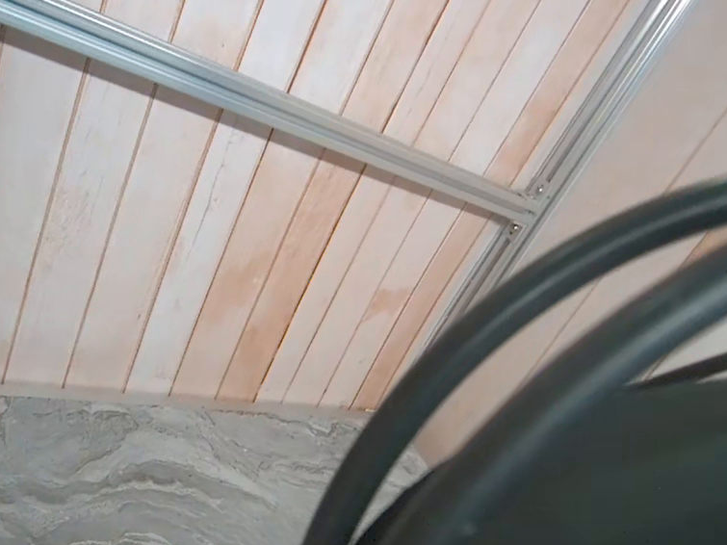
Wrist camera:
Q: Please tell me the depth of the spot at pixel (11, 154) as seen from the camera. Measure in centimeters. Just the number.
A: 60.4
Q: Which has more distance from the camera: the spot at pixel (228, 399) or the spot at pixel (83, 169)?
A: spot at pixel (228, 399)
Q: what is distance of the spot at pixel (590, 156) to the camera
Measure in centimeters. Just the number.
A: 96.7
